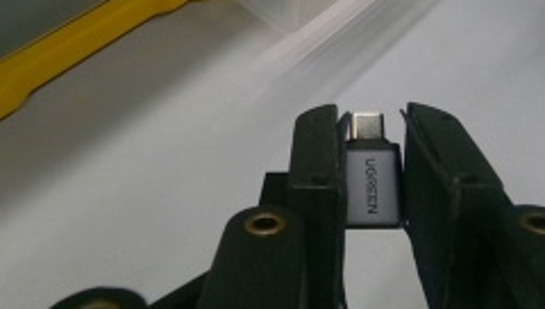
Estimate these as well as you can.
### What's farther from the viewpoint: the spot at (17, 307) or the small silver USB adapter @ (373, 180)?
The spot at (17, 307).

### The spot at (307, 151) further away than the spot at (55, 14)?
No.

### Is the spot at (162, 230) or is the spot at (321, 19) the farther one from the camera?
The spot at (321, 19).

